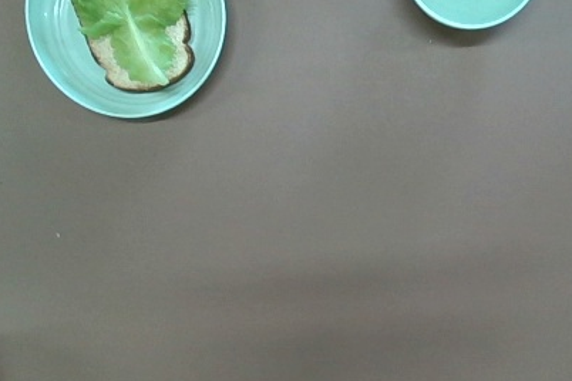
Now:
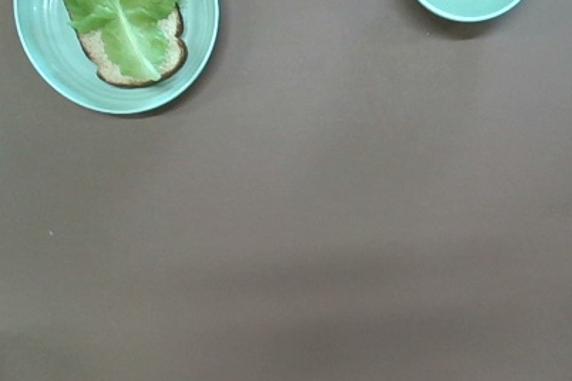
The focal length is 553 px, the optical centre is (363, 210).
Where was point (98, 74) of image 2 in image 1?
[107, 79]
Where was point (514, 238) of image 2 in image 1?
[515, 242]
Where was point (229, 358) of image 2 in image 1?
[233, 360]
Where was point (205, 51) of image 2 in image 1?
[212, 57]
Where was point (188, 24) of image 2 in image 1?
[195, 31]
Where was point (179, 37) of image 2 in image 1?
[187, 43]
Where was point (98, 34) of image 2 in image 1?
[108, 40]
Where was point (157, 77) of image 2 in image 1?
[164, 82]
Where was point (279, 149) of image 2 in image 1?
[284, 154]
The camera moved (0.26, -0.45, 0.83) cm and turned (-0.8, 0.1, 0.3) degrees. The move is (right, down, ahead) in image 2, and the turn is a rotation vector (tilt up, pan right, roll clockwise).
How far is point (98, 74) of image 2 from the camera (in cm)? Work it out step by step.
Same point in image 1: (107, 79)
Lens distortion: small
With the camera's turn undone = (107, 79) rotated by (0.8, -0.1, -0.3) degrees = (104, 72)
Shift in x = 104 - 98 = 6 px, too small to triangulate
Depth by eye ~ 55.1 cm
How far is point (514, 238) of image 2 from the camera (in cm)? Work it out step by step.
Same point in image 1: (515, 242)
Lens distortion: small
With the camera's turn undone = (515, 242) rotated by (0.8, -0.1, -0.3) degrees = (514, 233)
Shift in y = 233 - 238 = -5 px, too small to triangulate
Depth by eye ~ 57.8 cm
